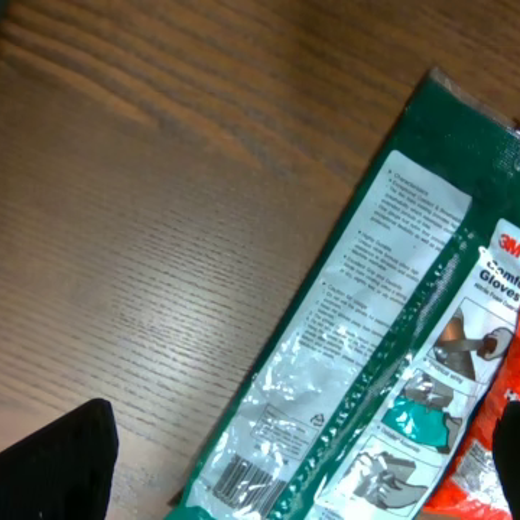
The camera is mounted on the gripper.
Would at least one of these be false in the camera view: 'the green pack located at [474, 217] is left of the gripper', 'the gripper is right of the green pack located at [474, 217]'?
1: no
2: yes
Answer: 2: yes
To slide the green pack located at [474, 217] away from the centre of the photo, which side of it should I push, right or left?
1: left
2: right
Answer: 1: left
